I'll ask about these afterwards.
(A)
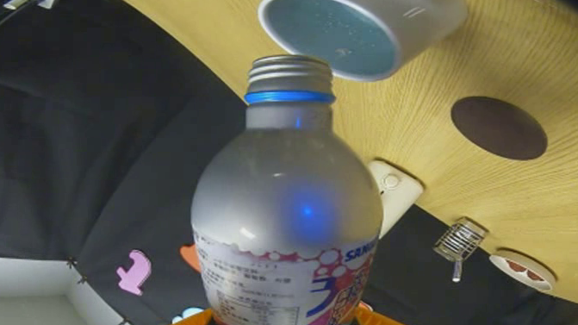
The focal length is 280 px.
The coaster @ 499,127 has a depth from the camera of 17.1 cm.
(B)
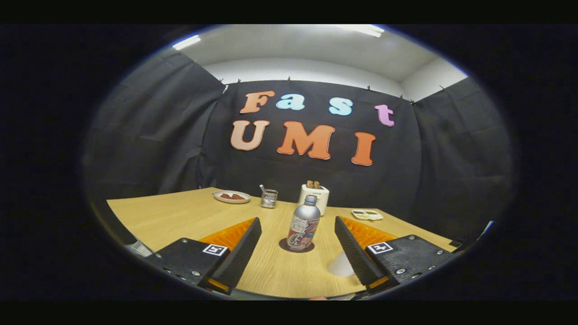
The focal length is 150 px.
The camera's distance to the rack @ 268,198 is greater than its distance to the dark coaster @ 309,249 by 36.2 cm.
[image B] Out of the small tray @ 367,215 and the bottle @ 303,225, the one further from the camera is the small tray.
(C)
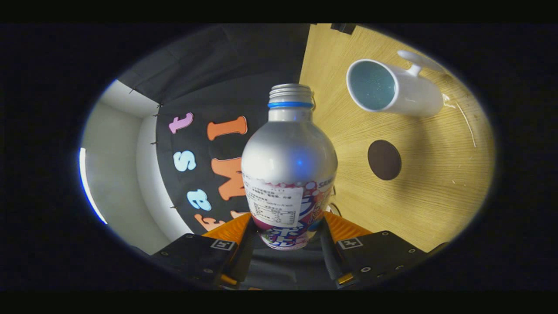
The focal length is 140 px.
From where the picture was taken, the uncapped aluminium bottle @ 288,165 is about 7.6 cm away.
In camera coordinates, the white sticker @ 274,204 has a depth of 8.7 cm.
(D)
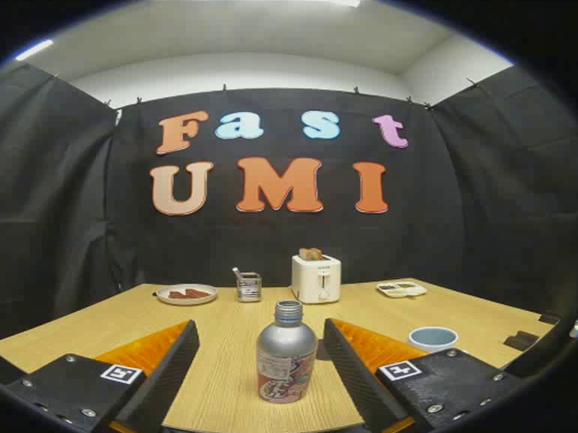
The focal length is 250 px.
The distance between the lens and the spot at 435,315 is 47.0 cm.
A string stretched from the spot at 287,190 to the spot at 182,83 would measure 88.1 cm.
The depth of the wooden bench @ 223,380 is 25.8 cm.
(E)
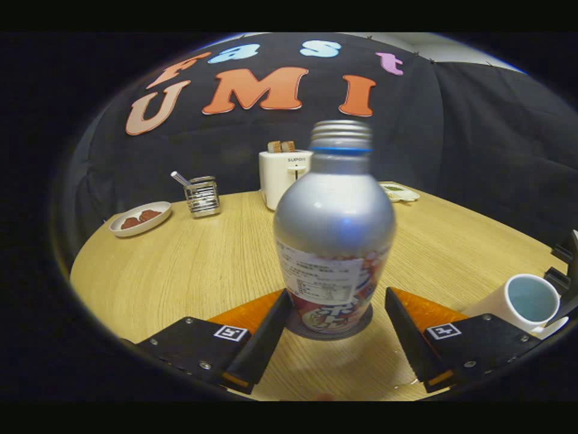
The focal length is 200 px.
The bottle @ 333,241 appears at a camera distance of 8.2 cm.
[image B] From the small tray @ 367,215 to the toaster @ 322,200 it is 27.4 cm.
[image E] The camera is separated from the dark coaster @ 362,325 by 14.4 cm.
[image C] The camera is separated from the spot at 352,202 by 32.8 cm.
